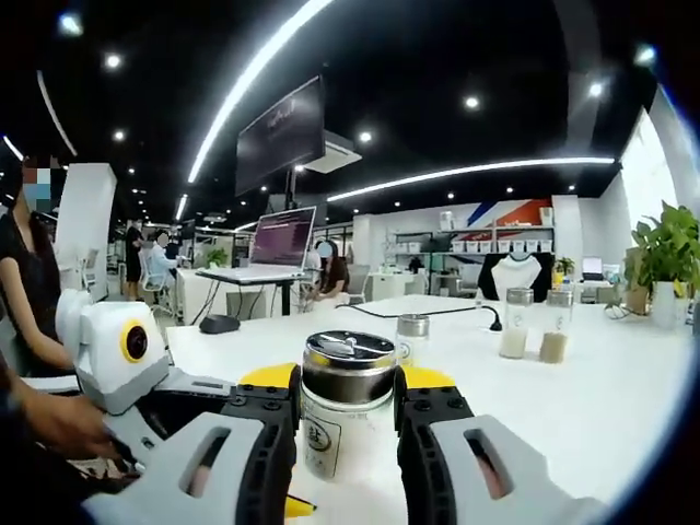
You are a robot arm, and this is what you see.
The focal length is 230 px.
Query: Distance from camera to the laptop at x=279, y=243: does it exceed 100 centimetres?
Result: no
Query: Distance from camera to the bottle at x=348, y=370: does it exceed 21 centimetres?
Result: no
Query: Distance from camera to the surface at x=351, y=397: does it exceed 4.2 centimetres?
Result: yes
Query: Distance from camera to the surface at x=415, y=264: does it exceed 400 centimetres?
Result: yes
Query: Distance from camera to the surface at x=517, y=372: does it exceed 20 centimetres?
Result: yes
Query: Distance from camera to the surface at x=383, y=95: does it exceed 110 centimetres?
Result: yes
